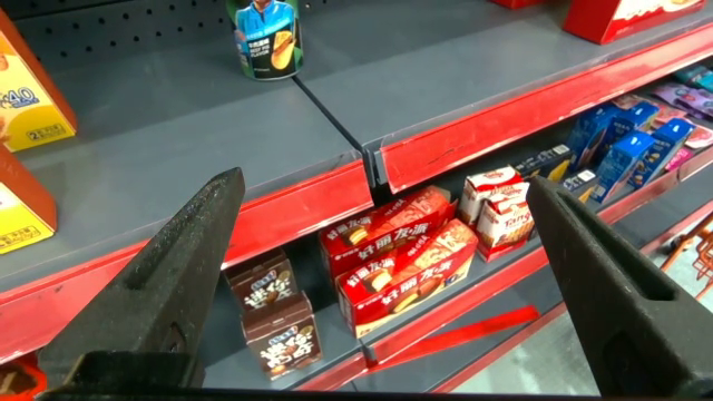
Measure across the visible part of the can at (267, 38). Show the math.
True size ~ 6.1 cm
Edge pixels: (236, 41), (299, 35)
Size in the image = sqrt((299 - 236)**2 + (41 - 35)**2) = 63 px
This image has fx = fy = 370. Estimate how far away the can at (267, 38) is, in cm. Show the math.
Distance = focal length * true size / size in the image = 370 * 6.1 / 63 = 35.8 cm
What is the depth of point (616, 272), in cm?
8.5
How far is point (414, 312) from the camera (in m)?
0.64
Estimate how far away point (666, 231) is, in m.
1.14
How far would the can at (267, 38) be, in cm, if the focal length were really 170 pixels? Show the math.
Distance = focal length * true size / size in the image = 170 * 6.1 / 63 = 16.5 cm
